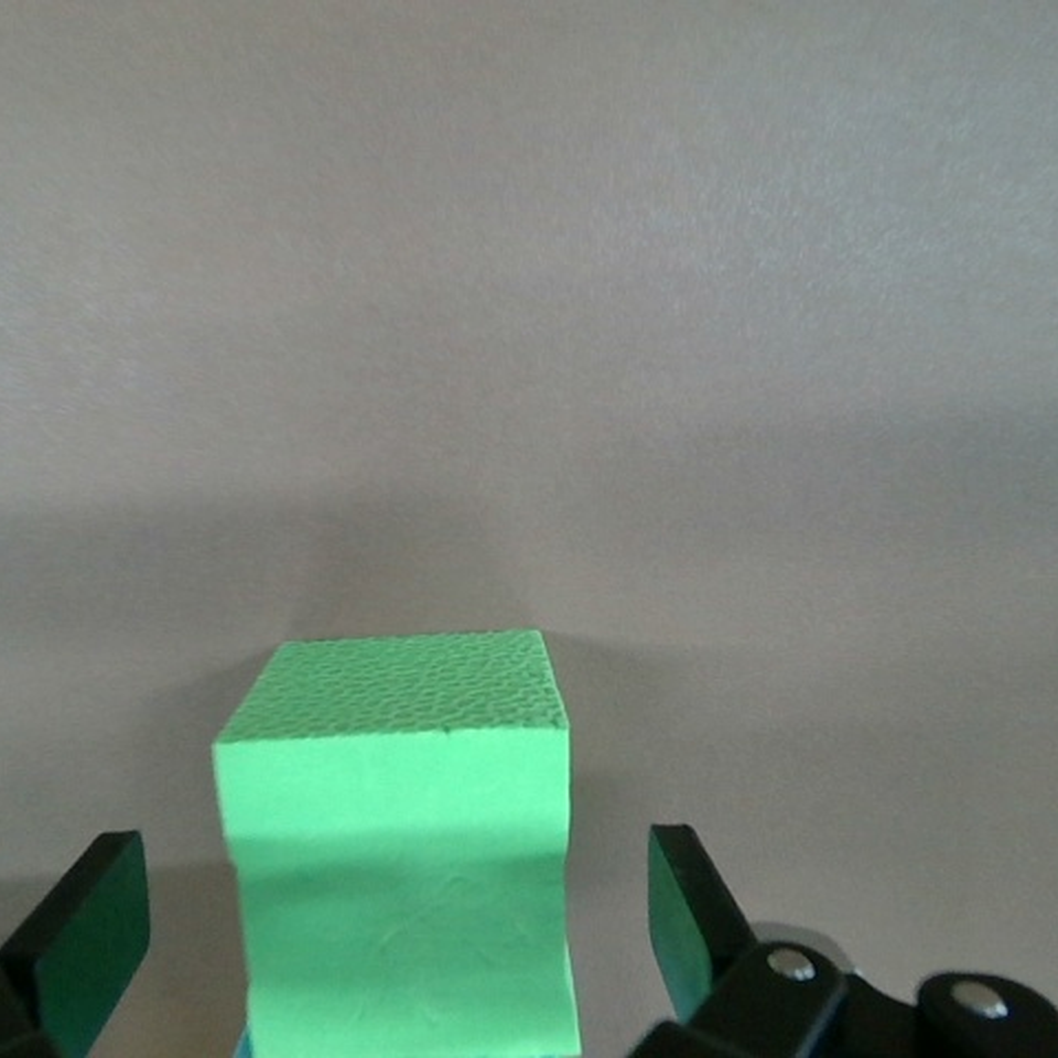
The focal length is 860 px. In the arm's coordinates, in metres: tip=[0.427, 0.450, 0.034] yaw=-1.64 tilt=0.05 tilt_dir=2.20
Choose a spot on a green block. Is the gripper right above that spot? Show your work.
Green block: pixel (400, 827)
Going straight down, the gripper lands at: (398, 843)
Error right in the picture ≈ 0.004 m
Error up in the picture ≈ 0.017 m
Picture right, in the arm's axes = (cos(yaw), sin(yaw)) = (cos(-1.64), sin(-1.64)) = (-0.069, -0.998)
Picture up, in the arm's axes = (-sin(yaw), cos(yaw)) = (0.998, -0.069)
Move = error right × picture right + error up × picture up = 0.004 × (-0.069, -0.998) + 0.017 × (0.998, -0.069) = (0.017, -0.005) m
Target = tip + move = (0.427, 0.450) + (0.017, -0.005) = (0.444, 0.445) m
Distance to move = √(0.017² + (-0.005)²) = 0.018 m
Lined up (within 0.02 m)? 0.018 < 0.02, so yes
